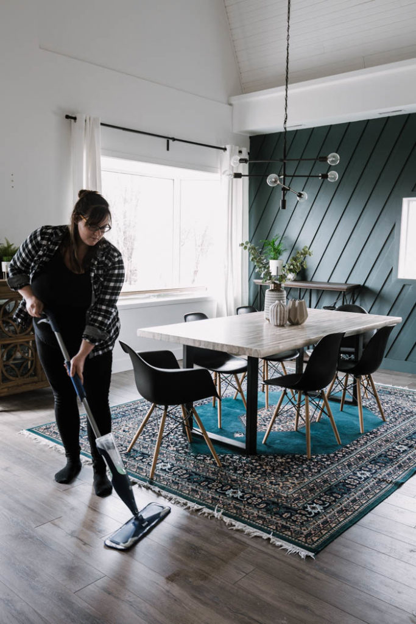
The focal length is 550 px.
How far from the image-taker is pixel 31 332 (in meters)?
4.48

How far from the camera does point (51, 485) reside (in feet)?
9.61

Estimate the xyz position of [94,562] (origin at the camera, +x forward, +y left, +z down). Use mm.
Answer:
(2238, 463, 1025)

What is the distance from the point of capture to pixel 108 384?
2.92 m

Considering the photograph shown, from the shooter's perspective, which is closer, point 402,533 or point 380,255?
point 402,533

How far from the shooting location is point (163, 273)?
671cm

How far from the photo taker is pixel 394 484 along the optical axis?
302cm

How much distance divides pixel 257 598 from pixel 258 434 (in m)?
1.81

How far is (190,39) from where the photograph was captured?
244 inches

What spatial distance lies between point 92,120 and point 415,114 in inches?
128

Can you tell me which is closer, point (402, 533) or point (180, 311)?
point (402, 533)

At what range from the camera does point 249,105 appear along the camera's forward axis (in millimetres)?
6641

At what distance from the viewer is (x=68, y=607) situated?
6.45 ft

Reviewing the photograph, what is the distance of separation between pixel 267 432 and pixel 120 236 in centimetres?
337

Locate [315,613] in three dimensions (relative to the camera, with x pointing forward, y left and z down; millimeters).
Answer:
(1938, -382, 1069)

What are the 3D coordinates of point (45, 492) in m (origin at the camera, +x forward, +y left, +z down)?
(2.86, 0.85, 0.94)

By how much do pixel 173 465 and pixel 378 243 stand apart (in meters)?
3.83

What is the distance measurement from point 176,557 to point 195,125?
16.9 ft

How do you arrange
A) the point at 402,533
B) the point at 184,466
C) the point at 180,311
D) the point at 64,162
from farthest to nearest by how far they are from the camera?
the point at 180,311, the point at 64,162, the point at 184,466, the point at 402,533

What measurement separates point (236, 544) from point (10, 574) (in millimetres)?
935

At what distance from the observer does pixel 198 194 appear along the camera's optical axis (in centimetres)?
693

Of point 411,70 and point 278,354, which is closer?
point 278,354

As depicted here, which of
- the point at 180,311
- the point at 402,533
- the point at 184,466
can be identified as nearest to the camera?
the point at 402,533
